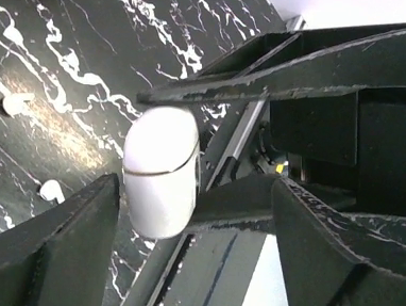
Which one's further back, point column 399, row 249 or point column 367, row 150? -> Point column 367, row 150.
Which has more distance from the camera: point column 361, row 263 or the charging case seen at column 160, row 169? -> The charging case seen at column 160, row 169.
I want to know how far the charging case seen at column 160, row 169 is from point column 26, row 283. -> Approximately 0.069 meters.
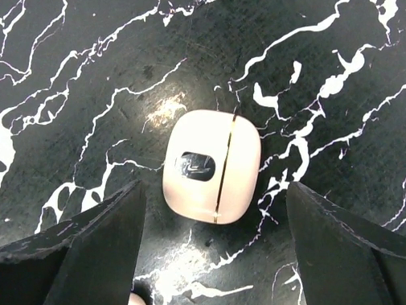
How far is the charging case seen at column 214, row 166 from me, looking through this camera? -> Approximately 0.147 meters.
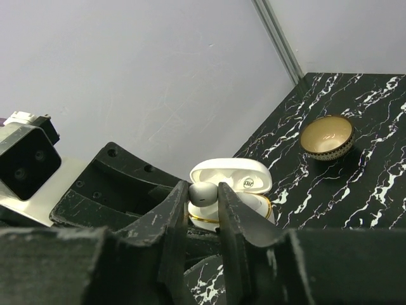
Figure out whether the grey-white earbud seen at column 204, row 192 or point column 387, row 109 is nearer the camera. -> The grey-white earbud seen at column 204, row 192.
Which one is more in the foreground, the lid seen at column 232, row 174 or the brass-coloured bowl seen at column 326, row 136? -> The lid.
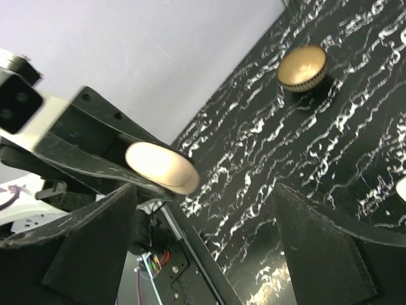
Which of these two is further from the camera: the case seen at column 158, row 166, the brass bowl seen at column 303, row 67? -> The brass bowl.
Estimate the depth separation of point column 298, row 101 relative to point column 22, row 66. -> Approximately 0.380 meters.
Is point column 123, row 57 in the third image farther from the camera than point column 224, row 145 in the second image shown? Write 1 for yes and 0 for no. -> 1
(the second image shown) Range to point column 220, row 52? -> Approximately 0.164 meters.
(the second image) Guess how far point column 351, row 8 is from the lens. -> Approximately 0.153 meters.
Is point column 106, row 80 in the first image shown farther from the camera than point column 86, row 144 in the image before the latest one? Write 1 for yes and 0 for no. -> 0
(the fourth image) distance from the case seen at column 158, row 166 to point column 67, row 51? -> Approximately 0.579 meters.
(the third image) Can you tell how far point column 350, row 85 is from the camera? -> Approximately 0.660 meters.
